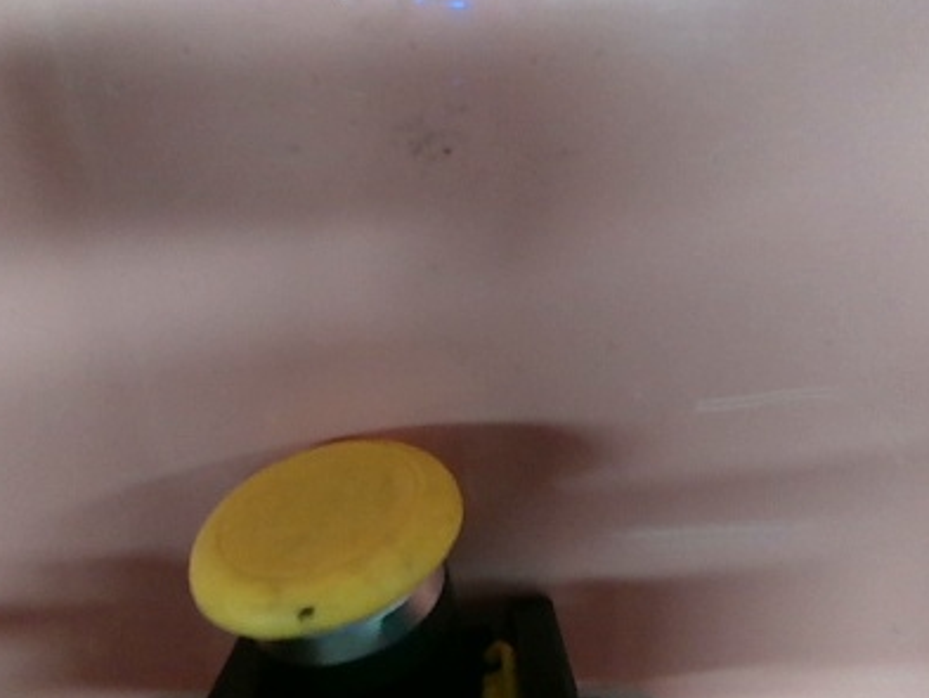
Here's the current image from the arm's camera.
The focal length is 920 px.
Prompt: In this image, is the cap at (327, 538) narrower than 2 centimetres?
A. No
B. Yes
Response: A. No

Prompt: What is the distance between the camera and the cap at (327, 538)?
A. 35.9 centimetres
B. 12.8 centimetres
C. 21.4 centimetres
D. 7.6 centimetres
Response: B. 12.8 centimetres

